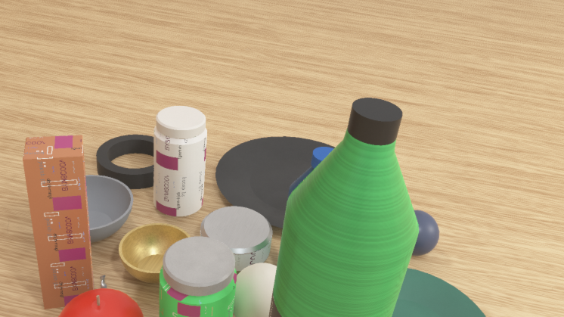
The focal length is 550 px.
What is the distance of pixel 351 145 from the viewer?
0.33 m

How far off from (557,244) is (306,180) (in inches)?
21.35

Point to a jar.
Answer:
(179, 160)

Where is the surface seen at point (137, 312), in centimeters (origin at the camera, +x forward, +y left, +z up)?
(49.5, 12.9, -13.8)

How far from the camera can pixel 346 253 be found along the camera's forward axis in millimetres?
330

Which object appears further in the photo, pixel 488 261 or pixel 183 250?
pixel 488 261

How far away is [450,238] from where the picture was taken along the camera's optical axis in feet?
2.42

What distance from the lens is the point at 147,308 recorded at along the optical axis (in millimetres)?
575

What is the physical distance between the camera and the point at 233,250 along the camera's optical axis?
0.62 meters

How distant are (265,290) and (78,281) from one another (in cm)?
18.8

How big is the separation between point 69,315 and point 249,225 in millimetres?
238

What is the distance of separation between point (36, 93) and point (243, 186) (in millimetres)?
429

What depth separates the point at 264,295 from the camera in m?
0.53

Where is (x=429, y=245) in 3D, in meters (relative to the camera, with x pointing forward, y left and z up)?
(0.670, -0.178, -0.105)

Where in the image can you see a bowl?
(148,249)

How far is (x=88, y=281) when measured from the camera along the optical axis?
0.55 meters

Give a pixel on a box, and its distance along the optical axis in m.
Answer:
(59, 216), 0.502 m

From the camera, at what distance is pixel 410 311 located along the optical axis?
0.61 meters
